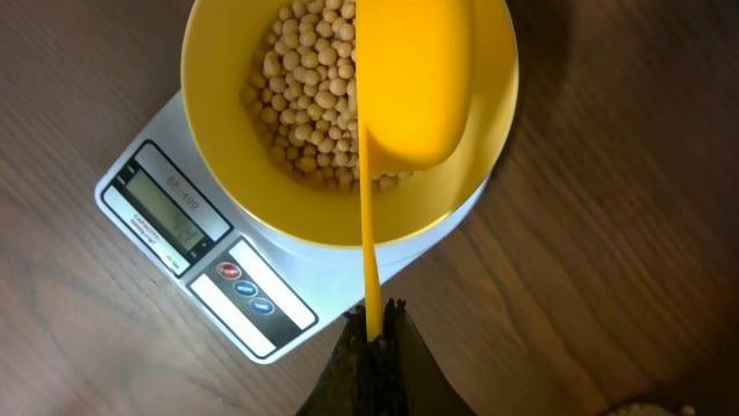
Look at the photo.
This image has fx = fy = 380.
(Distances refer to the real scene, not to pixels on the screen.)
how far the spot at (x=464, y=92) from the spot at (x=278, y=206)
about 8.6 centimetres
please estimate depth for the spot at (x=31, y=23)
about 21.4 centimetres
Measure how far the spot at (x=525, y=256) and the spot at (x=711, y=391) are from each other.
about 15.4 centimetres
How much farther from the camera is the spot at (x=525, y=256) than the spot at (x=278, y=206)?
about 7.6 centimetres
If you measured from the camera, would the spot at (x=464, y=92) or the spot at (x=711, y=391) be closer?
the spot at (x=464, y=92)
Does the camera see the spot at (x=523, y=66) from a shorter distance than the spot at (x=683, y=331)?
yes
Estimate the true distance between the spot at (x=31, y=23) and the spot at (x=683, y=331).
about 43.2 centimetres
